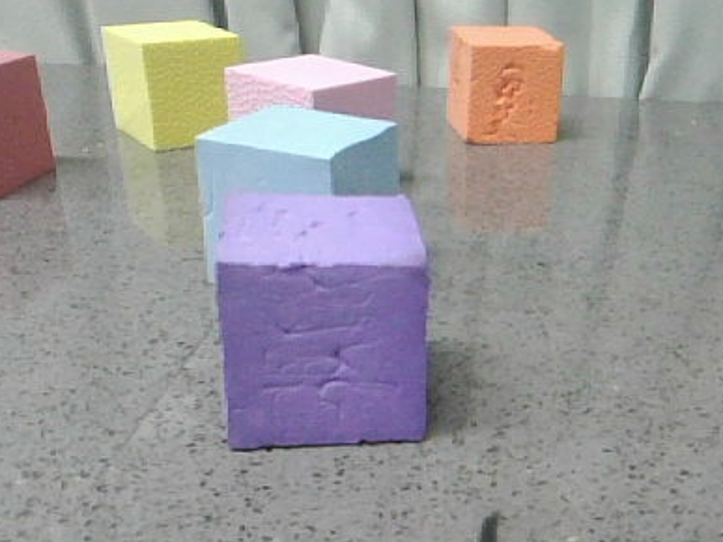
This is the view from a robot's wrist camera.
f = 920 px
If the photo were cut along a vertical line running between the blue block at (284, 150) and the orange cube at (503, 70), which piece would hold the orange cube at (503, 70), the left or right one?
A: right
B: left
A
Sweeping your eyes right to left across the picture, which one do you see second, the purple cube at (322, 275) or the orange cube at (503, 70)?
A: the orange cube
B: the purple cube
B
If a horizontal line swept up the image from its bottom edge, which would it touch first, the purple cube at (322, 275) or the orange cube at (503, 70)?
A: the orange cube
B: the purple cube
B
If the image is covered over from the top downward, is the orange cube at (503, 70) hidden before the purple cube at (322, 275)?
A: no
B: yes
B
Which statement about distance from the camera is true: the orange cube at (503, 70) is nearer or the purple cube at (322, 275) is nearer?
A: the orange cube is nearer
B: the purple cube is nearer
B
